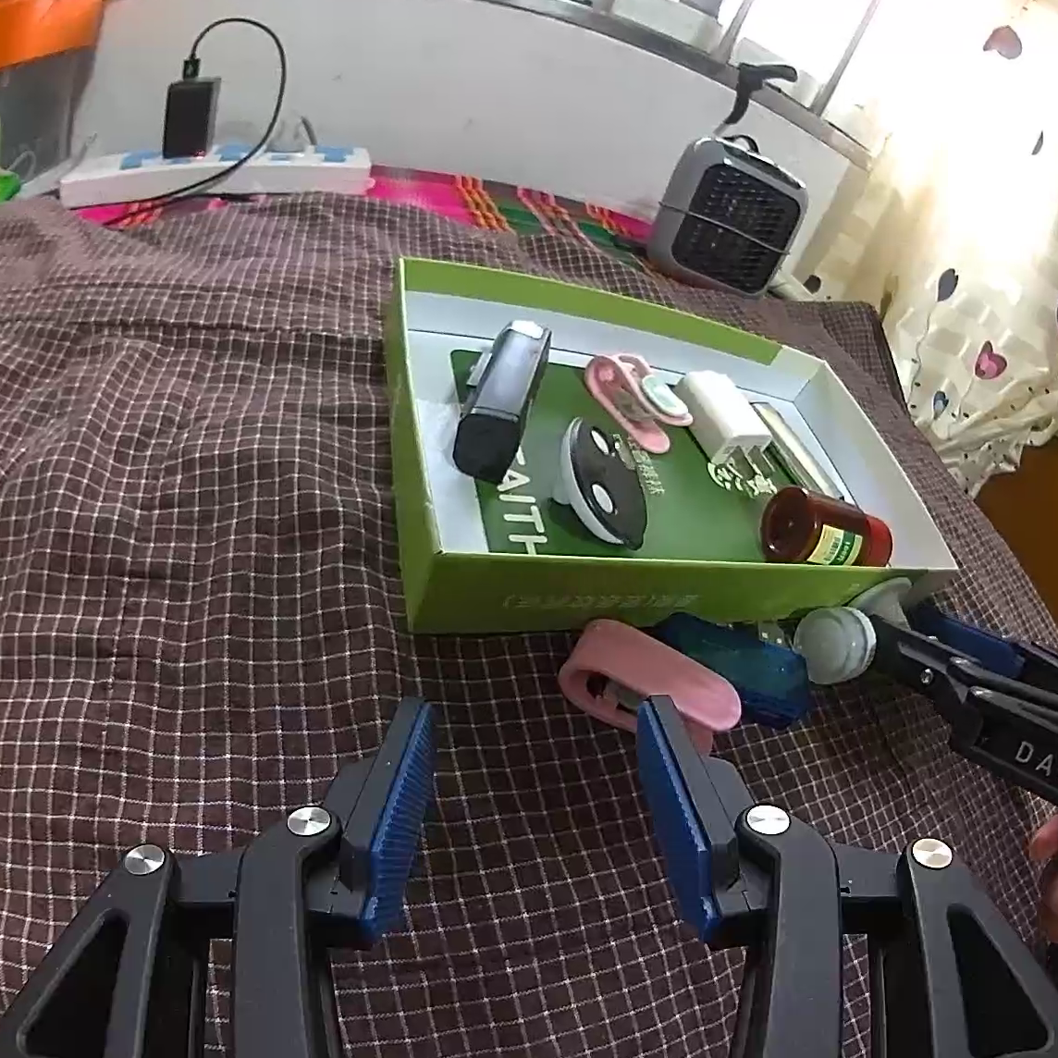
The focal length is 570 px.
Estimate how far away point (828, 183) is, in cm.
51.0
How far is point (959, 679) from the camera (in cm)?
14.2
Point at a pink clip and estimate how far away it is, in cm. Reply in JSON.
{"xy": [638, 668], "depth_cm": 14.0}
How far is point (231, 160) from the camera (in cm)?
29.8
